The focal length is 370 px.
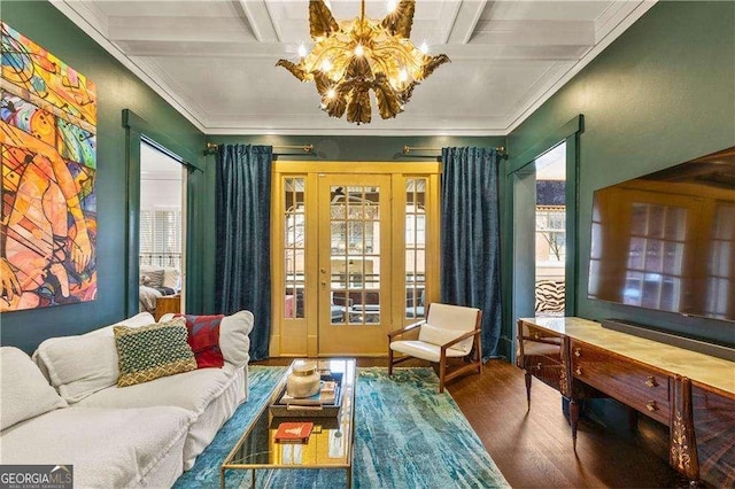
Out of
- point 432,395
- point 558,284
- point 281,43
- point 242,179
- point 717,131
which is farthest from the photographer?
point 558,284

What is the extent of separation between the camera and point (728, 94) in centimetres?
175

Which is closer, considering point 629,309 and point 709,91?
point 709,91

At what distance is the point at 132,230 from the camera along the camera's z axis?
3.00 m

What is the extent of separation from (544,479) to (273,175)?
3866 millimetres

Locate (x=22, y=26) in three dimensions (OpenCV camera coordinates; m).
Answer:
(-1.89, -1.19, 2.03)

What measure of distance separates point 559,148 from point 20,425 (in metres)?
4.16

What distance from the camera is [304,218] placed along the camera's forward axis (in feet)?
14.8

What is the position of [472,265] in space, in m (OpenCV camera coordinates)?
(1.23, 0.25, 4.32)

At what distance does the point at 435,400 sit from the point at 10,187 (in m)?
3.16

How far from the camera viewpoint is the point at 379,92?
2.03 meters

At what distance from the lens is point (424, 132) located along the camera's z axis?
4504mm

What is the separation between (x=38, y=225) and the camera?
2078 mm

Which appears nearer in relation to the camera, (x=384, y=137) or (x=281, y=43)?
(x=281, y=43)

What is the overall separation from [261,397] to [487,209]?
317 cm

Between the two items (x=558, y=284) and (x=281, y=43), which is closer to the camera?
(x=281, y=43)

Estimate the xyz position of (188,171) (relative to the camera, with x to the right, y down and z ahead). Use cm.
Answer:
(-206, -84, 427)

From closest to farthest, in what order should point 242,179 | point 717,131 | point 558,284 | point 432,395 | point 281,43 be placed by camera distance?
point 717,131
point 281,43
point 432,395
point 242,179
point 558,284

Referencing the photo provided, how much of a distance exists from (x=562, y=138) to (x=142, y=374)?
12.0ft

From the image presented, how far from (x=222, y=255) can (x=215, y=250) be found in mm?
110

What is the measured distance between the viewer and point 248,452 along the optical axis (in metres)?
1.62

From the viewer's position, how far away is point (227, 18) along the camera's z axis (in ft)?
8.56

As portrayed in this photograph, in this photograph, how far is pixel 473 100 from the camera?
3.93 meters
